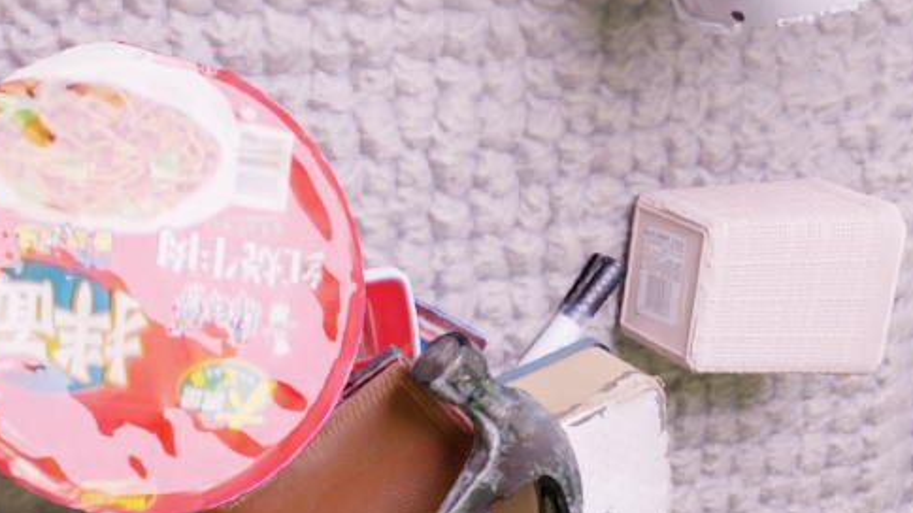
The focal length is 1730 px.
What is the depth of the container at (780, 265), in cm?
88.5
